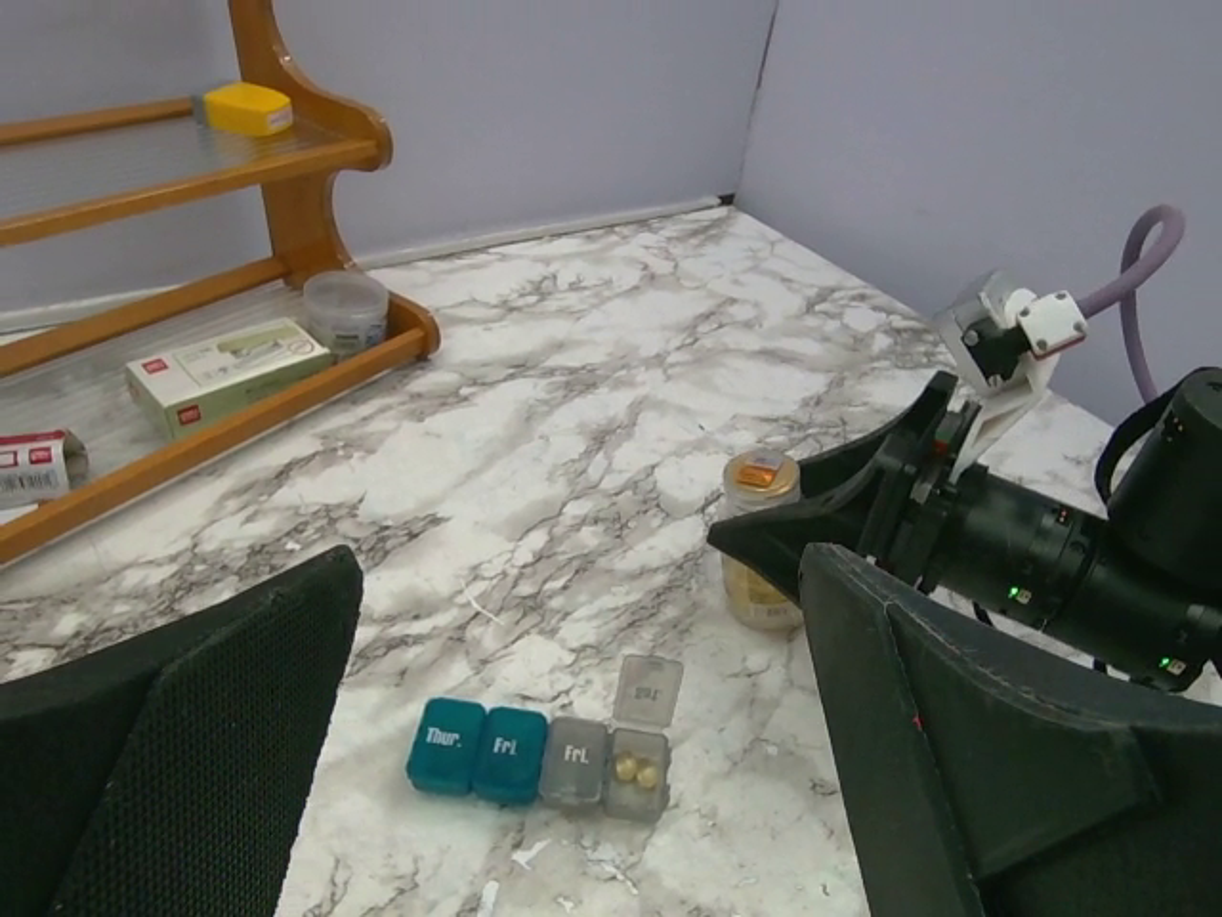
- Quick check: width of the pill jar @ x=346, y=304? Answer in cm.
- Probably around 5.6 cm.
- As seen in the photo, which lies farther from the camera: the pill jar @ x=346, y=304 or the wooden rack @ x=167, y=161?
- The pill jar lies farther out.
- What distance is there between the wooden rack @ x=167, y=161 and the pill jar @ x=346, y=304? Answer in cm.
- 13.7 cm
